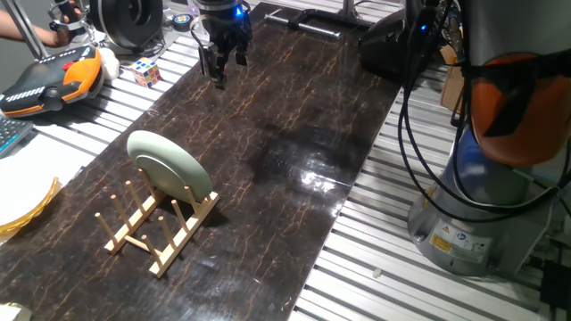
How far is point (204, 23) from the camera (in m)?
0.720
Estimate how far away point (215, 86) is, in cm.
79.0
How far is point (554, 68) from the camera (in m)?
0.442
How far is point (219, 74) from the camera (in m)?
0.763
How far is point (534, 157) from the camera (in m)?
0.483
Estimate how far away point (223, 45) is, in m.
0.746
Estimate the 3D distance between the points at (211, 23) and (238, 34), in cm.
7.0
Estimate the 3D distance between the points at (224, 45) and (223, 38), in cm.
1.4
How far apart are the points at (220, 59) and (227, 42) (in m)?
0.033
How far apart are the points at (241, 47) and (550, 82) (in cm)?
55.4
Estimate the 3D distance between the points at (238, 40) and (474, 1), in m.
0.436
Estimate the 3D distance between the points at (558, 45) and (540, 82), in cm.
4.0
